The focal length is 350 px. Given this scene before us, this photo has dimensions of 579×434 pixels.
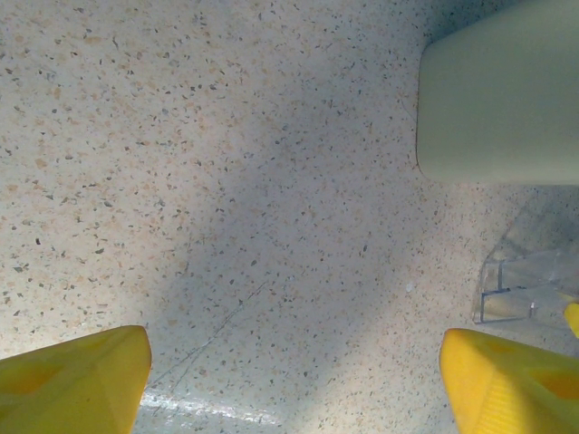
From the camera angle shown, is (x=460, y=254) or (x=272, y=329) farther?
(x=460, y=254)

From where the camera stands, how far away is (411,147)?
0.970ft

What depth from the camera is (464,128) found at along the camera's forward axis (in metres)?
0.26

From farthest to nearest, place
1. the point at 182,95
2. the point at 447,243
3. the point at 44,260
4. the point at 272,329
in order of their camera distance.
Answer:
the point at 447,243, the point at 272,329, the point at 182,95, the point at 44,260

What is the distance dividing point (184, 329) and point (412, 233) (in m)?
0.20

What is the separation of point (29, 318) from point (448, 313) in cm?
32.8

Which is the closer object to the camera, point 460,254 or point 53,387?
point 53,387

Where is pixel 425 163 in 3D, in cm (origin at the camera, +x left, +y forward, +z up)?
(-11.3, 29.3, 4.4)

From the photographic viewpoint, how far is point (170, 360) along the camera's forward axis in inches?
8.39

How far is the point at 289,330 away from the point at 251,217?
0.09 metres

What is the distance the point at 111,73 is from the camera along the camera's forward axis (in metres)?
0.19

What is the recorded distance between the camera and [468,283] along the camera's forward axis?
34.6 cm

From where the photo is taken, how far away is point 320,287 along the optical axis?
0.26 meters

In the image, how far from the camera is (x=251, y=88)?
225 mm

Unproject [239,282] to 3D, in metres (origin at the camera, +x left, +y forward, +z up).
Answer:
(0.033, 0.231, -0.043)

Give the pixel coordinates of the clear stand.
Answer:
(529, 285)

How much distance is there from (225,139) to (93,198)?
0.268 feet

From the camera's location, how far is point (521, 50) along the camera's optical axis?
219 millimetres
